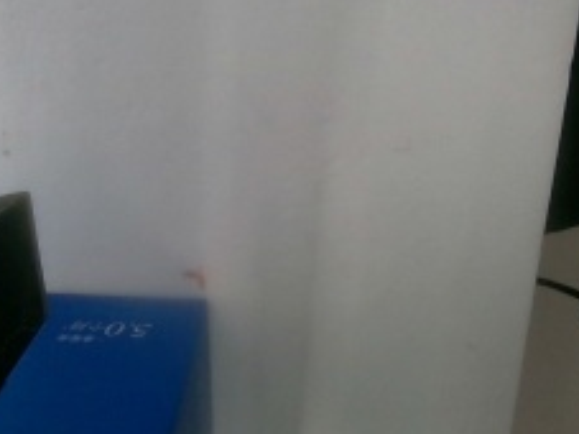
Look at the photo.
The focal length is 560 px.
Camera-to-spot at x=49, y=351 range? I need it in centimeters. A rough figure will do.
Around 20cm.

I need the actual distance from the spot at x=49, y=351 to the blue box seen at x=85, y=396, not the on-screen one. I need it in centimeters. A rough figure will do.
Around 3cm.

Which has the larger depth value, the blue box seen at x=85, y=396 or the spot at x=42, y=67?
The spot at x=42, y=67.

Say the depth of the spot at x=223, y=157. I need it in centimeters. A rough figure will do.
Around 22cm.

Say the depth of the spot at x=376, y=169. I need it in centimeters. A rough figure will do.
Around 23cm.

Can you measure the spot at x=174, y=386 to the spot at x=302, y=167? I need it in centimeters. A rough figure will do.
Around 10cm.

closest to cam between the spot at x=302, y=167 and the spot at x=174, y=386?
The spot at x=174, y=386.

